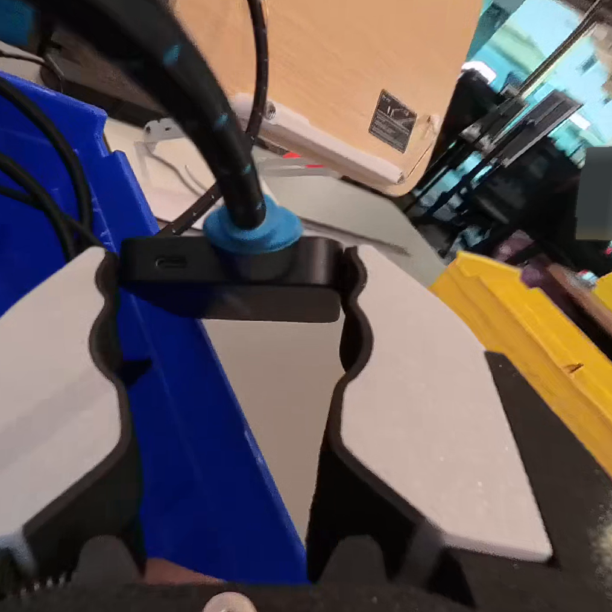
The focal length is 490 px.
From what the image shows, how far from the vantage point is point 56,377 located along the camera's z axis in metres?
0.079

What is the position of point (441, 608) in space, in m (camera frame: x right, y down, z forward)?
(0.013, 0.031, 0.054)

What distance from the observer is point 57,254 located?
0.242m

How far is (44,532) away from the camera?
0.059 m

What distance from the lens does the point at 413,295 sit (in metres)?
0.109

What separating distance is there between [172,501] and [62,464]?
0.116 m

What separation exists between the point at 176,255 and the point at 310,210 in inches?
22.02

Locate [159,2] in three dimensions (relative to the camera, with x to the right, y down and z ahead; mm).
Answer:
(-15, -31, 47)

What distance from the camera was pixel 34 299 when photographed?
0.313ft

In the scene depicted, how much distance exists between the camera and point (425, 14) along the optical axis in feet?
1.484

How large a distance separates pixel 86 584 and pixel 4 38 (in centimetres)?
123.1

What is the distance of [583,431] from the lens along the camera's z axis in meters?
0.490

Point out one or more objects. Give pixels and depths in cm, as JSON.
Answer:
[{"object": "black HDMI switch", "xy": [178, 263], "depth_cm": 12.2}, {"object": "yellow bin", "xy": [560, 385], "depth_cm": 50.0}, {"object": "blue plug", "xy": [250, 228], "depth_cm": 9.1}]

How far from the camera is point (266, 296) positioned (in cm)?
12.9

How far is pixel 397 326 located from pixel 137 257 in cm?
6.7
